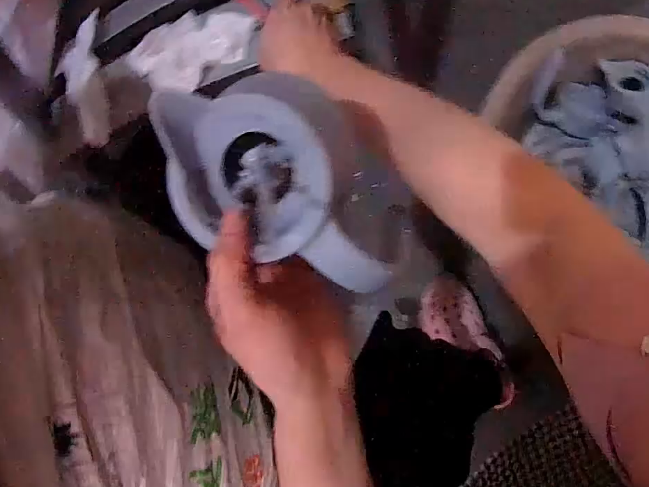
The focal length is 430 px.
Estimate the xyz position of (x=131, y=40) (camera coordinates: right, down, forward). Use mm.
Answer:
(-286, -276, 504)

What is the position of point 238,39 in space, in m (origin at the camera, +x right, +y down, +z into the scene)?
(-0.115, -0.235, 0.460)

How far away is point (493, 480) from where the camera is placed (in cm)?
34.8

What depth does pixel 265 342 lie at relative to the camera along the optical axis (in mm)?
212

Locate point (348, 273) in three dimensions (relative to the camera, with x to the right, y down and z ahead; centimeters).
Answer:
(1.3, 1.6, 23.3)

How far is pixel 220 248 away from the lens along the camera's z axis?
209 millimetres

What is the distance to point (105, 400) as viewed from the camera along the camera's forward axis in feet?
1.28

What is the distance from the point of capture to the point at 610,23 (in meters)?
0.54

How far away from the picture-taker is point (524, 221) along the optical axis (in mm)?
222

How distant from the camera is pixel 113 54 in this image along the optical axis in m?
0.51

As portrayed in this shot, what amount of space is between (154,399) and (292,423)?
293 mm

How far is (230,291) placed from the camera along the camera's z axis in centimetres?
20.9

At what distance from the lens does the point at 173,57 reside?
0.48 meters
